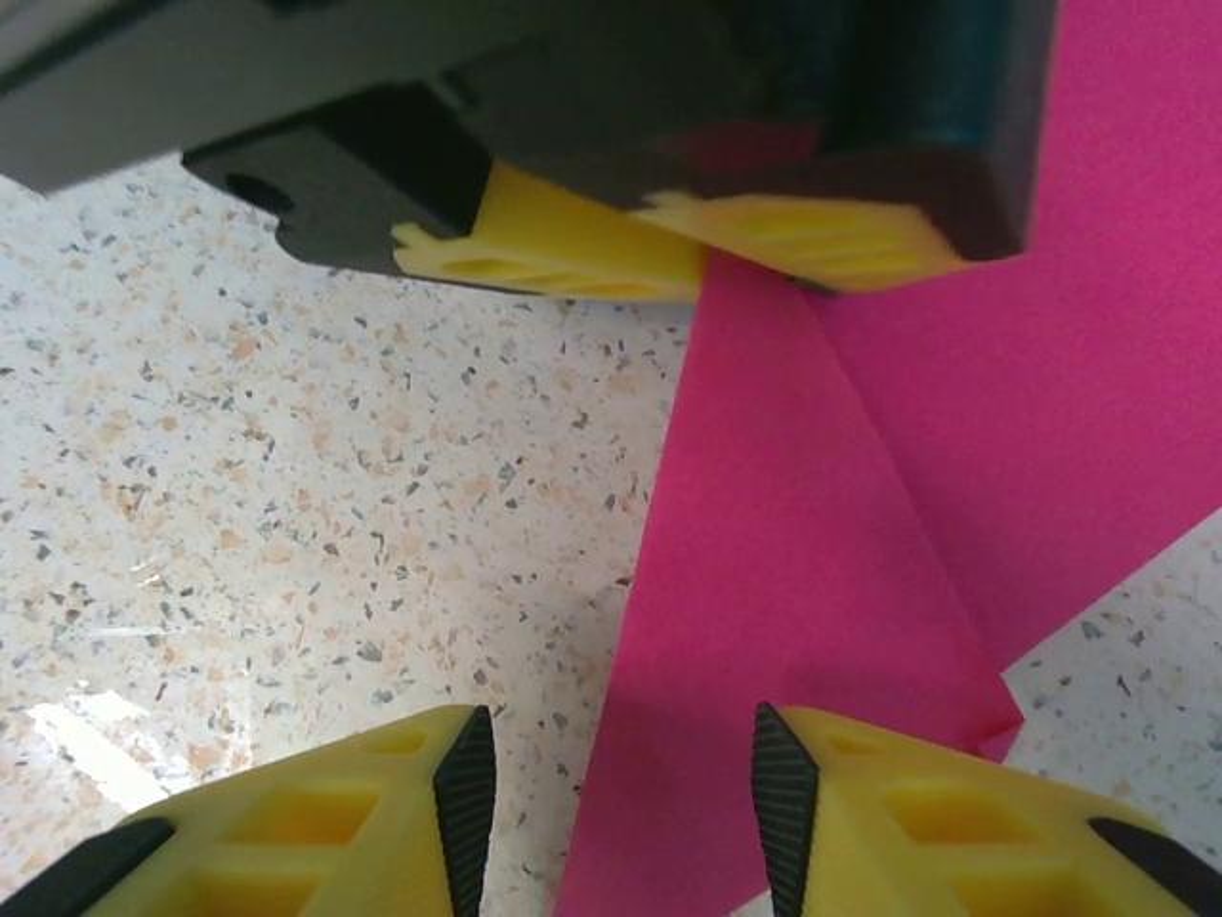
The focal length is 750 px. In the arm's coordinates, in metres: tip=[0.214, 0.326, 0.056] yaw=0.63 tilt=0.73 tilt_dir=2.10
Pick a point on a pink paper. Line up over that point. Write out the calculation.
Pink paper: pixel (791, 583)
Where the gripper would land: (605, 724)
Offset right in the picture ≈ 0.032 m
Offset up in the picture ≈ 0.024 m
Picture right, in the arm's axes = (cos(yaw), sin(yaw)) = (cos(0.63), sin(0.63)) = (0.808, 0.589)
Picture up, in the arm's axes = (-sin(yaw), cos(yaw)) = (-0.589, 0.808)
Move = offset right × picture right + offset up × picture up = 0.032 × (0.808, 0.589) + 0.024 × (-0.589, 0.808) = (0.012, 0.038) m
Target = tip + move = (0.214, 0.326) + (0.012, 0.038) = (0.226, 0.364) m
Length of the move = √(0.012² + 0.038²) = 0.040 m
Lined up before moving (within 0.02 m)? 0.040 ≥ 0.02, so no
